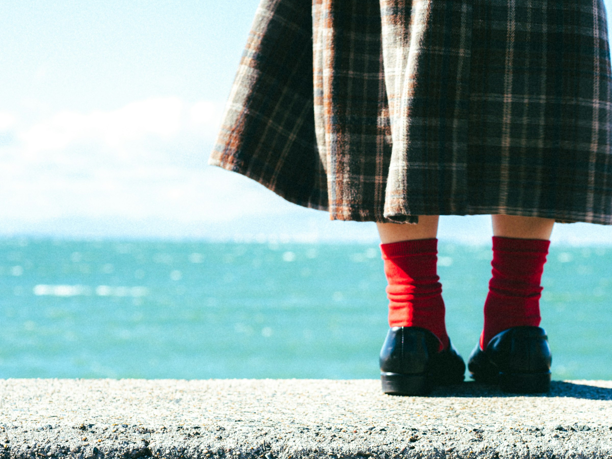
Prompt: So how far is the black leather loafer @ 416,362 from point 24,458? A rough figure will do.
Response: 0.6 m

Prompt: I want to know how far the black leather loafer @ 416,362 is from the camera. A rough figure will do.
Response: 1.5 m

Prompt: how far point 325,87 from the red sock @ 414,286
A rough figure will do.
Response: 0.3 m

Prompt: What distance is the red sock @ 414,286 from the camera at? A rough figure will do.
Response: 1.6 m

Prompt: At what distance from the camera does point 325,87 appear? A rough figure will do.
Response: 1.5 m

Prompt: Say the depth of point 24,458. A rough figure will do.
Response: 1.2 m

